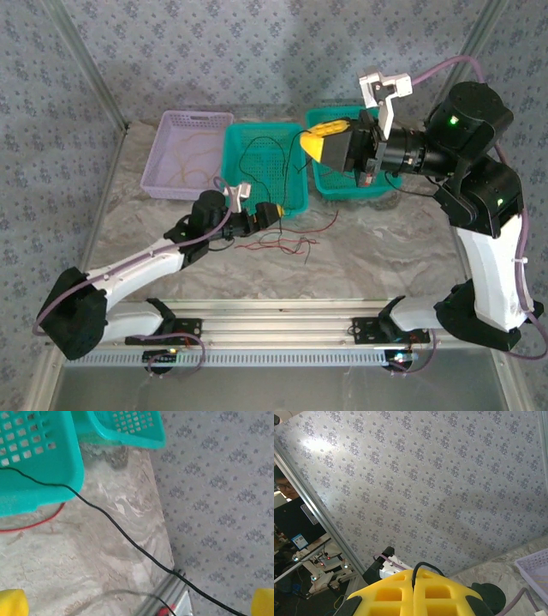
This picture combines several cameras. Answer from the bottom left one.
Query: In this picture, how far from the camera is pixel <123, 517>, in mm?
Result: 463 mm
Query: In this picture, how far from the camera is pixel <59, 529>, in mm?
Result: 306 mm
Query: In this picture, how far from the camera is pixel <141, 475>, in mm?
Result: 579 mm
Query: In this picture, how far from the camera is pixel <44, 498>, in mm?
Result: 164 mm
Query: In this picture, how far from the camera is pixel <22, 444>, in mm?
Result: 214 mm
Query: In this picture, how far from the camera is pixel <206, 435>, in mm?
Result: 654 mm
